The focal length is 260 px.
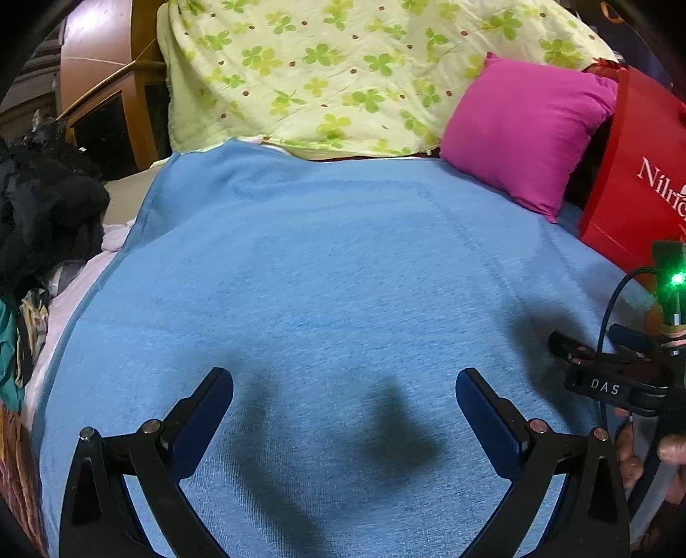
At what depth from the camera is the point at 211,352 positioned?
191 mm

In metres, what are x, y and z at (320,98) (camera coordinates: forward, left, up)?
(0.652, 0.069, 0.609)

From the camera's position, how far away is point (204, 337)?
0.201 meters

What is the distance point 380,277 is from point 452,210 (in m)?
0.184

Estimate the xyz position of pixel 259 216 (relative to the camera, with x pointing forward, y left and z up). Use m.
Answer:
(0.357, 0.120, 0.114)

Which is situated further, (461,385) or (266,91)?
(266,91)

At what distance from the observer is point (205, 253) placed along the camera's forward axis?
0.296 metres

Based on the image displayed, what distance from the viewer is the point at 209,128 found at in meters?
0.691

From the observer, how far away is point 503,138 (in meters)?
0.357

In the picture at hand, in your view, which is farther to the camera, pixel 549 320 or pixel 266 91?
pixel 266 91

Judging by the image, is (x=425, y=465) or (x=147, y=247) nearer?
(x=425, y=465)

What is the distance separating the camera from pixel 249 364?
0.605 feet

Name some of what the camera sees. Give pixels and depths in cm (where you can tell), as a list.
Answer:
- blue blanket (325, 274): 25.3 cm
- wooden cabinet (106, 86)
- magenta pillow (523, 128): 31.4 cm
- green clover-print cloth (343, 68): 62.0 cm
- red paper bag (639, 171)

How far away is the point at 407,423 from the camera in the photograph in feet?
0.471

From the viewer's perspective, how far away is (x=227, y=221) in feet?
1.172

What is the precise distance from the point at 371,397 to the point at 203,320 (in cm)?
16.1

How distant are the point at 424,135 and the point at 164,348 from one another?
838 millimetres

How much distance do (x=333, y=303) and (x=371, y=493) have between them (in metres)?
0.153
